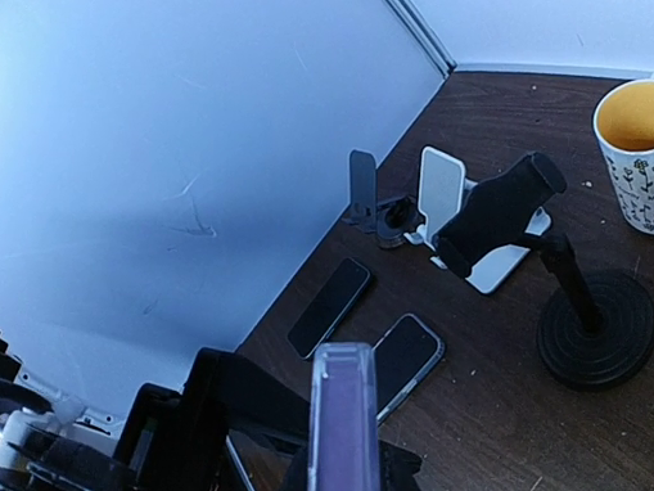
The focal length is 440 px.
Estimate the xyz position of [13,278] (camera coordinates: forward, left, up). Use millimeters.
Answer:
(551, 482, -54)

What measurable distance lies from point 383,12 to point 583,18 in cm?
35.8

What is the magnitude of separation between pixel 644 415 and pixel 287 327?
48.6 centimetres

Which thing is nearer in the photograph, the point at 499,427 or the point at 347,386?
the point at 347,386

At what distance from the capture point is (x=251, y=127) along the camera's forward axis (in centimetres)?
65.6

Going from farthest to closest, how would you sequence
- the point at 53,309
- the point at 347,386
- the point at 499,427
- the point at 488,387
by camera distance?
1. the point at 53,309
2. the point at 488,387
3. the point at 499,427
4. the point at 347,386

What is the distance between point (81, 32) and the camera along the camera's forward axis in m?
0.494

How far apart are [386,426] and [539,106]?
1.491 feet

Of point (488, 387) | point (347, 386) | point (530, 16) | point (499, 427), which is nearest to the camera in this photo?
point (347, 386)

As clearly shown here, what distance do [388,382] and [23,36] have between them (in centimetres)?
65.2

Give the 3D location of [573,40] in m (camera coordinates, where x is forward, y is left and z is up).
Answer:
(0.489, -0.340, 0.282)

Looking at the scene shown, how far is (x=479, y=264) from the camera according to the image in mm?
454

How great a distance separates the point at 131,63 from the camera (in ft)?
1.783

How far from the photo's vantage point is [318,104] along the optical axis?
69.3 centimetres

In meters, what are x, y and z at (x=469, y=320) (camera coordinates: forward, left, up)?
(0.432, -0.147, -0.079)

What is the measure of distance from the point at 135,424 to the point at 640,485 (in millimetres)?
336

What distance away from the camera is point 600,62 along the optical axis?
0.483 meters

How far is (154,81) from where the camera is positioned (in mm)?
568

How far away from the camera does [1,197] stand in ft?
1.678

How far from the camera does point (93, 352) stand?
646mm

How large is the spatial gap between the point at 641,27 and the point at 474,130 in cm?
28.3

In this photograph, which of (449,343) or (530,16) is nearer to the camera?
(449,343)

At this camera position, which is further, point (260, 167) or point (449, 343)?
point (260, 167)
